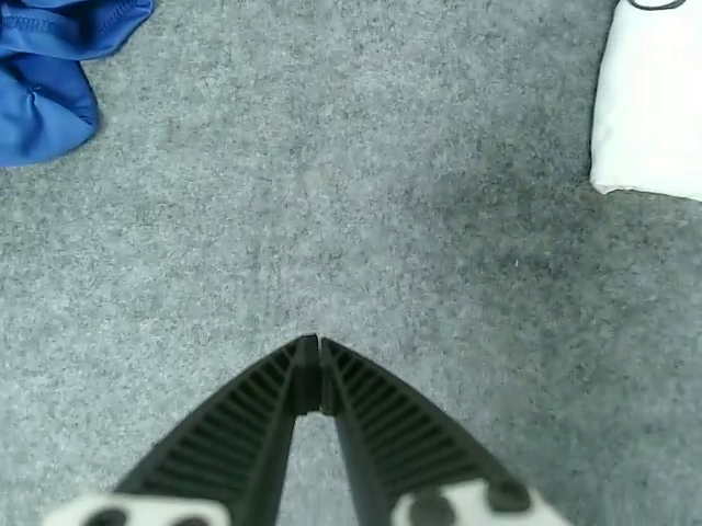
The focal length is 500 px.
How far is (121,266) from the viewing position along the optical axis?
0.252 metres

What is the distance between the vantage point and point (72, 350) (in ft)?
0.845

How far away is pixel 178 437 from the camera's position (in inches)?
3.67

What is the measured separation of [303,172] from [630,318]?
180 millimetres

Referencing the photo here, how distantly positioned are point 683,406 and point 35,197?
0.346 metres

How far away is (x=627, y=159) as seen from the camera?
0.243m

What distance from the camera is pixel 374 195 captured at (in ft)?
0.812

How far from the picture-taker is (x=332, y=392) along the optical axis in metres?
0.116

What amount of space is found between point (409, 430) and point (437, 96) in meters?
0.186

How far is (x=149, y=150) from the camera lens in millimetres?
246

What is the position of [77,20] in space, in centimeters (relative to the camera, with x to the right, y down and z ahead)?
(-12.7, -11.5, 24.1)

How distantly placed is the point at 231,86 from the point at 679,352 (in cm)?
26.1

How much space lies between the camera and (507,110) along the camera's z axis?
241 millimetres

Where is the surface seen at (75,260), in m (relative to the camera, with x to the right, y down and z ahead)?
(-0.133, 0.000, 0.251)

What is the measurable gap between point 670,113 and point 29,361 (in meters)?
0.341

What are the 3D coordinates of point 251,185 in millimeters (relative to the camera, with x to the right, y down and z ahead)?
(-44, -36, 247)

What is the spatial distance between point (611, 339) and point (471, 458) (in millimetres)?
205

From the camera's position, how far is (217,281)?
252mm
